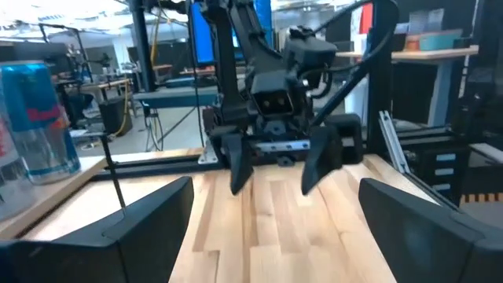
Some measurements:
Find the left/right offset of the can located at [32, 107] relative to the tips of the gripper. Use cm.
left 24.7 centimetres

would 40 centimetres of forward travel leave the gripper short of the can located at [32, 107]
no

